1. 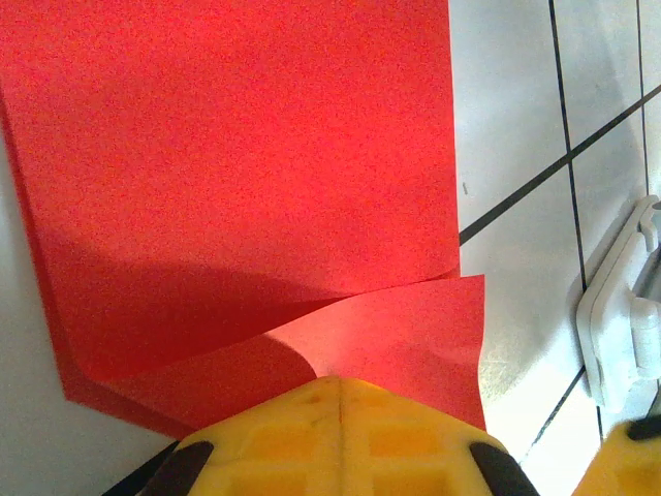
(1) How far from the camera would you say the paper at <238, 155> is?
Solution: 3.0 inches
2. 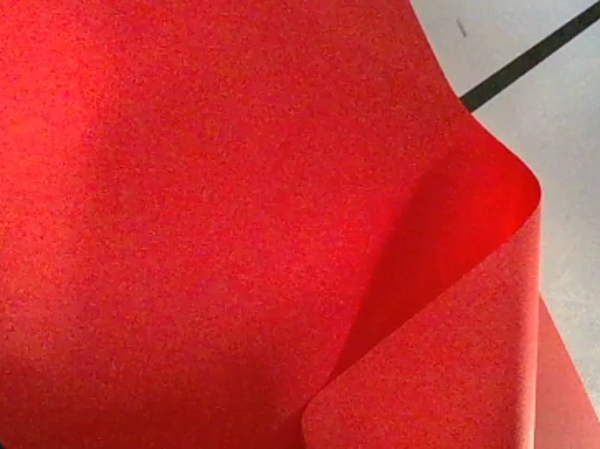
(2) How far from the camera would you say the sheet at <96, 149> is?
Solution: 3.3 inches
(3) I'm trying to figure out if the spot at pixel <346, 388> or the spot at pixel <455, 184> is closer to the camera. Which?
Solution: the spot at pixel <346, 388>
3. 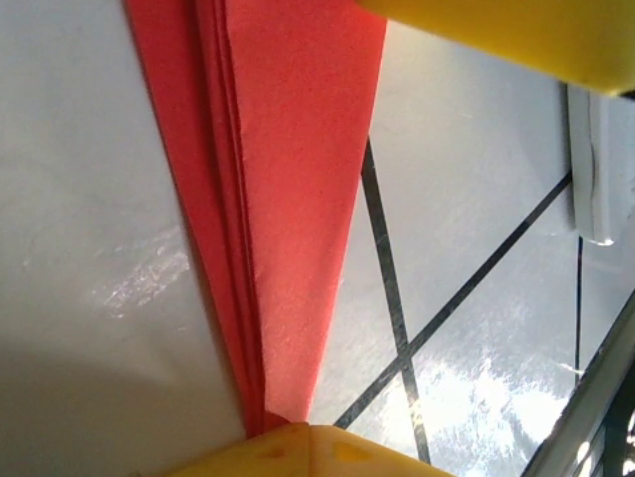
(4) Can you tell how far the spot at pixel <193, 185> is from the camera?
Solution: 2.7 inches
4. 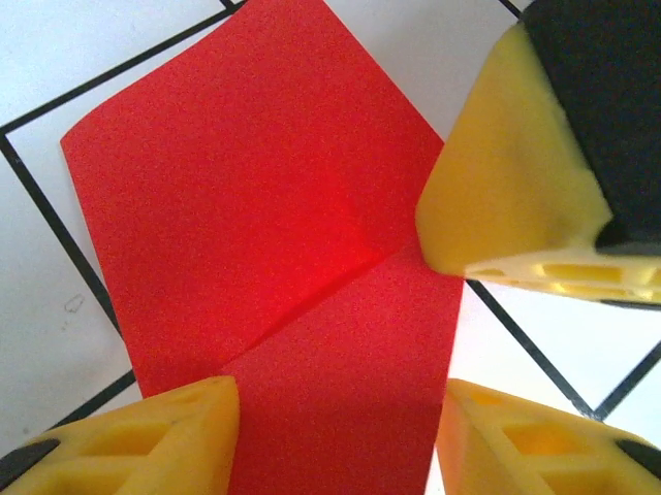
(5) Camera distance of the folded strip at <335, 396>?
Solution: 4.2 inches
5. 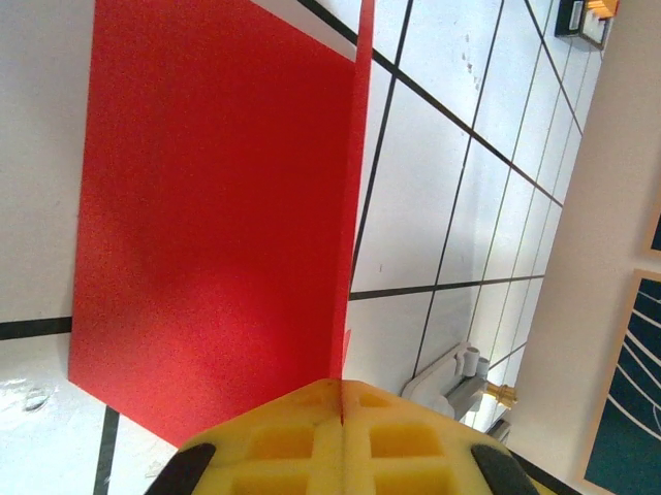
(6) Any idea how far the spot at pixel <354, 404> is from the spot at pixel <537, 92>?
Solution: 14.1 inches
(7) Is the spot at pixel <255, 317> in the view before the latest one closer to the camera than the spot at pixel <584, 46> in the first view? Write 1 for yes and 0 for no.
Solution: 1
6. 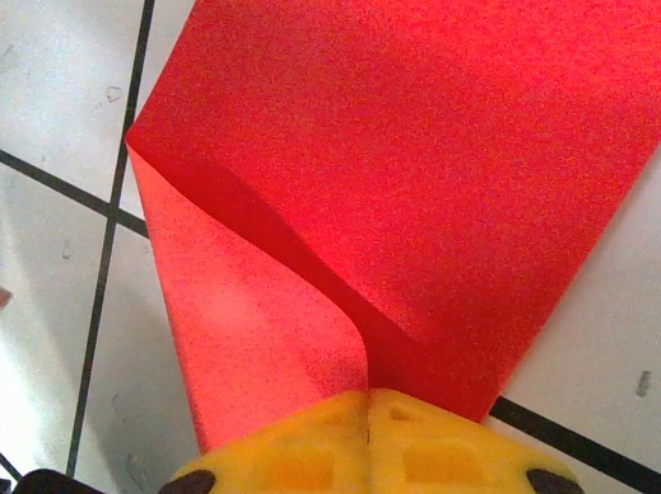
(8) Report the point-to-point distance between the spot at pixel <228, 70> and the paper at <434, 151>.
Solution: 2.0 inches
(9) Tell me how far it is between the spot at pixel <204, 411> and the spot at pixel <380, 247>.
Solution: 2.3 inches
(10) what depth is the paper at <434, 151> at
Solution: 3.3 inches
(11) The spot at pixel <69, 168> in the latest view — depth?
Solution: 5.7 inches
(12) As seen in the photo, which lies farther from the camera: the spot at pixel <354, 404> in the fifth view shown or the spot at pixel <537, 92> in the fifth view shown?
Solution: the spot at pixel <537, 92> in the fifth view shown
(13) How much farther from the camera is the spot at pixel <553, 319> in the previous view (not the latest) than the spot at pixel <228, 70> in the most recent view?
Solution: 20.2 inches
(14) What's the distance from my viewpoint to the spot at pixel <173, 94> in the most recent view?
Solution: 4.7 inches
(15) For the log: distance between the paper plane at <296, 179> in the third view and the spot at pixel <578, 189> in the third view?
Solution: 4.6 inches
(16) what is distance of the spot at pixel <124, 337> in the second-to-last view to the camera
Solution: 4.0 inches
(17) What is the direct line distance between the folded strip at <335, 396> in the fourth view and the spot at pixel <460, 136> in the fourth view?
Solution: 2.8 inches
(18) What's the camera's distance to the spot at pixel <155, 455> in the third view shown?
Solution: 2.8 inches
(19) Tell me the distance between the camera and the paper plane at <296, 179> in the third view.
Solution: 3.1 inches
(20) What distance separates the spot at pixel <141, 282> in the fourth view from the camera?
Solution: 5.2 inches
